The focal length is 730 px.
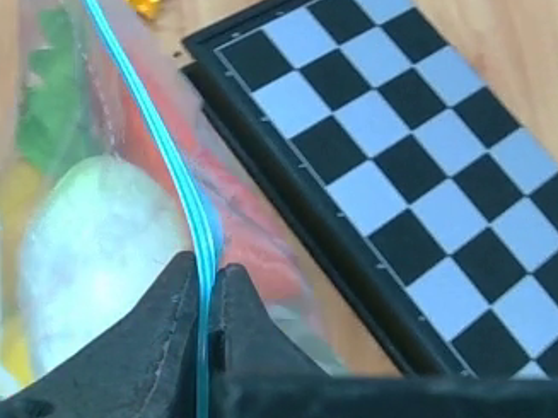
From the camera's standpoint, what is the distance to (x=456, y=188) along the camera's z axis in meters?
0.439

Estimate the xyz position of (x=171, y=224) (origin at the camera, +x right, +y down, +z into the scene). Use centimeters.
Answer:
(-2.8, 0.4, 18.8)

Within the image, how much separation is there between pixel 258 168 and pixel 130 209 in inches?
10.10

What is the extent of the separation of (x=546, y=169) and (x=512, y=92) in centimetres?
9.2

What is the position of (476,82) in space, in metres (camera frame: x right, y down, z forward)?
(0.127, -0.082, 0.478)

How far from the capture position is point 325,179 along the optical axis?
0.419 metres

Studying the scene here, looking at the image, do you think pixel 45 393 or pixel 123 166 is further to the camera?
pixel 123 166

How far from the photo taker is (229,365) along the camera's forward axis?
9.0 centimetres

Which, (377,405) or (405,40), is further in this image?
(405,40)

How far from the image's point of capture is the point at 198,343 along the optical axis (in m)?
0.115

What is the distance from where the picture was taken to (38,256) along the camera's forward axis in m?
0.196

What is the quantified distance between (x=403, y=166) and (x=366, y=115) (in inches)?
1.52

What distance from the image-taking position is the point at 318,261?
435 mm

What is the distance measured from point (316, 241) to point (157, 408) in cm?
35.7

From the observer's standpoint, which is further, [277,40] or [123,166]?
[277,40]

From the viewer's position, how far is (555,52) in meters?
0.561

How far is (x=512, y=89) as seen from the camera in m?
0.535
